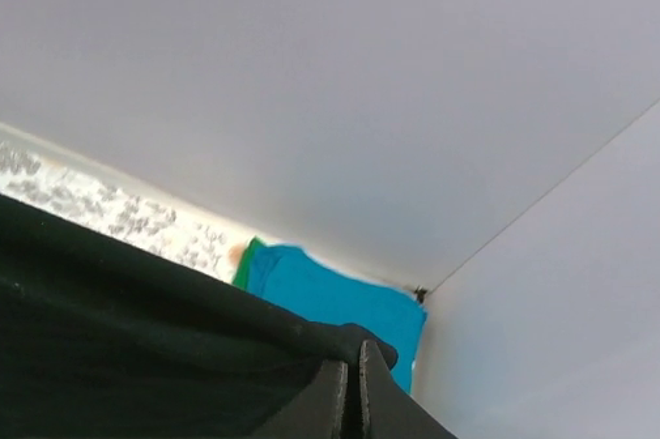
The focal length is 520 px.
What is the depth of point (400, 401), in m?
0.10
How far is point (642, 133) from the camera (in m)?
0.51
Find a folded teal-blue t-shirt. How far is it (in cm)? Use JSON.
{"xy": [332, 310], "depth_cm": 65.5}
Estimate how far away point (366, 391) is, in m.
0.10
